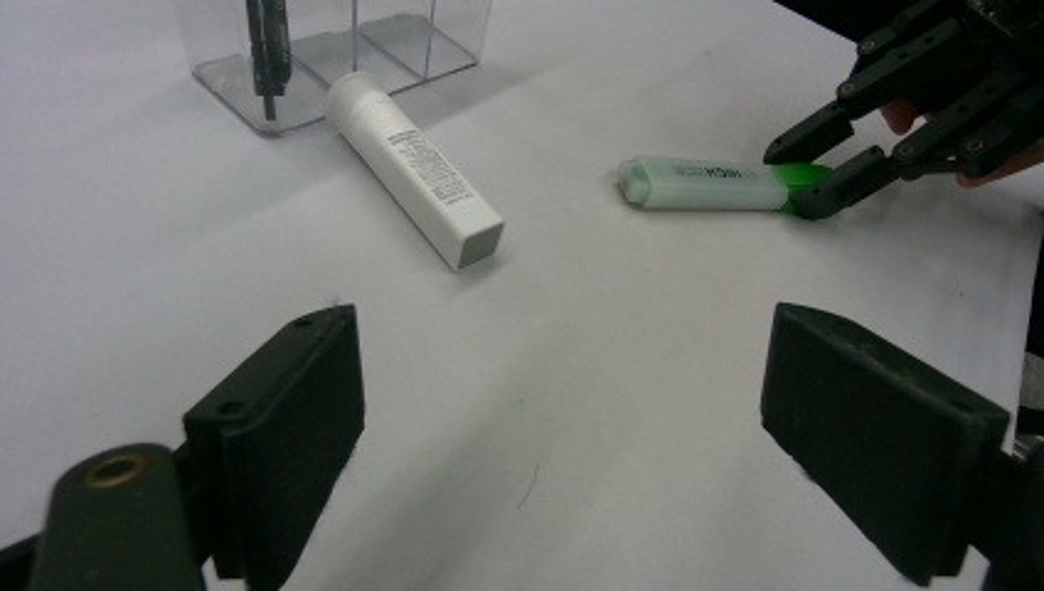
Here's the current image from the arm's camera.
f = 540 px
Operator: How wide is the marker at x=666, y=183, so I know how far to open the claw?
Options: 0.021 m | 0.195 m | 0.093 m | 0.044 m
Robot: 0.021 m
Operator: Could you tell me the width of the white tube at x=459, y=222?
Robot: 0.022 m
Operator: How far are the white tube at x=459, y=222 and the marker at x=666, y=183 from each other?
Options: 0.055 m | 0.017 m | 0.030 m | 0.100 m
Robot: 0.100 m
